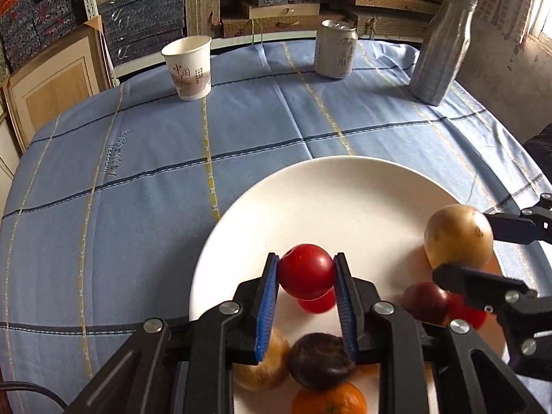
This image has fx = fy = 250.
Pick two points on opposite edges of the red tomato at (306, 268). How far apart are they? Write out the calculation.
Physical size ≈ 2.7 cm
Edges: (306, 243), (306, 300)
Size in the image = 300 − 243 = 57 px
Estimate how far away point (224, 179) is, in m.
0.25
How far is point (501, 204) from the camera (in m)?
0.26
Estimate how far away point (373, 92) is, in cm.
36.8
